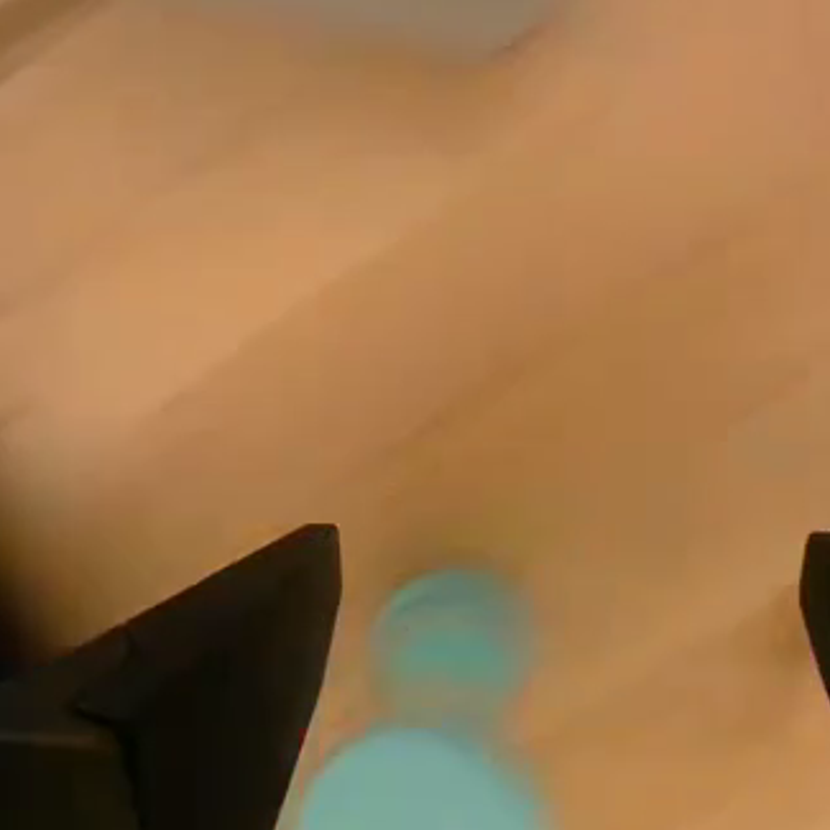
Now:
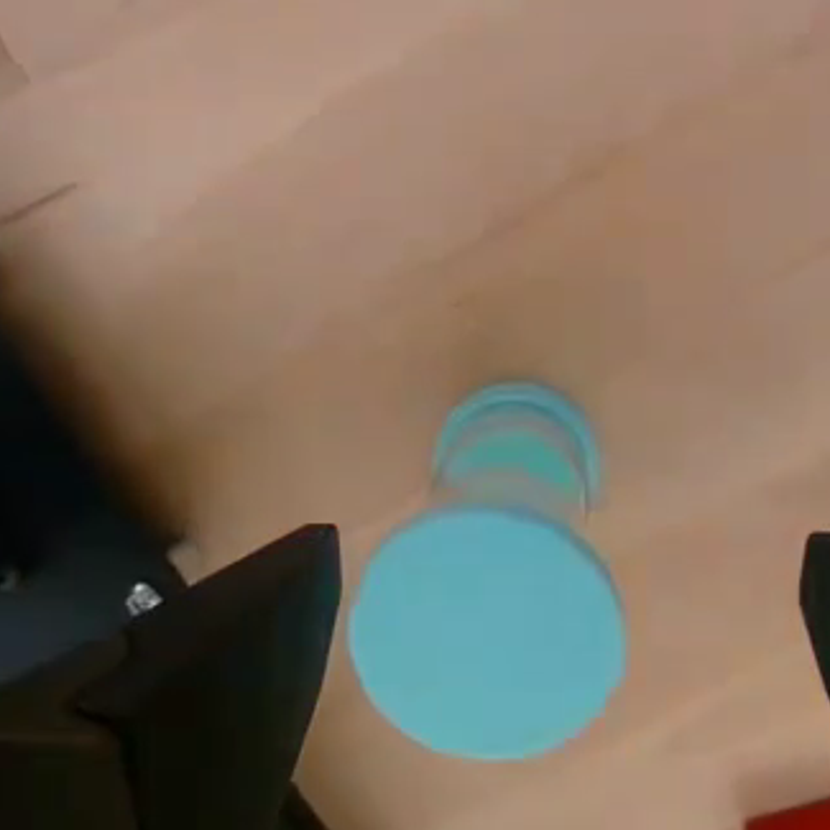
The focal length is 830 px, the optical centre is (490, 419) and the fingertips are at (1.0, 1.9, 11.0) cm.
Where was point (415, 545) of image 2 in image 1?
[354, 765]
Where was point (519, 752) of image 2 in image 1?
out of view
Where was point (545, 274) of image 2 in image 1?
[470, 466]
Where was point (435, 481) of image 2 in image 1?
[376, 675]
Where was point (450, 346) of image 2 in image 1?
[389, 533]
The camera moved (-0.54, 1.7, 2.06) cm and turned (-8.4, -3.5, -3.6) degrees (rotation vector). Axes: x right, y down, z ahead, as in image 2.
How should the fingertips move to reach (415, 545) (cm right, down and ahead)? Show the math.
Match in image 1: (354, 765)
Lens distortion: small
Without the rotation = (354, 765) rotated by (8.4, 3.5, 3.6) degrees = (394, 620)
Disparity in y = 620 - 545 = 75 px
Pixels from centre = 620 - 419 = 201 px
Depth = (focal length * move down - pixels from centre * move ahead) / disparity = (830 * 1.7 - 201 * 2.06) / 75 = (1411 - 414.06) / 75 = 996.94 / 75 = 13.3 cm
Right of the camera = (x - centre x) * depth / focal length = (415 - 490) * 13.3 / 830 = -1.2 cm
Down from the camera = (y - centre y) * depth / focal length = (545 - 419) * 13.3 / 830 = 2.0 cm
Offset = (right, down, depth) - fingertips = (-1.2, 2.0, 13.3) - (1.0, 1.9, 11.0) = (-2.2, 0.1, 2.3) cm
Would the fingertips close on that exact spot? no
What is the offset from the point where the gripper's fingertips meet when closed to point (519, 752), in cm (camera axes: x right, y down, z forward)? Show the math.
Match in image 1: out of view, so can't triangulate
Depth: about 13.4 cm
Right of the camera = (x - centre x) * depth / focal length = (519 - 490) * 13.4 / 830 = 0.5 cm
Down from the camera = (y - centre y) * depth / focal length = (752 - 419) * 13.4 / 830 = 5.4 cm
Offset = (right, down, depth) - fingertips = (0.5, 5.4, 13.4) - (1.0, 1.9, 11.0) = (-0.5, 3.5, 2.4) cm
Would the fingertips close on that exact spot? no
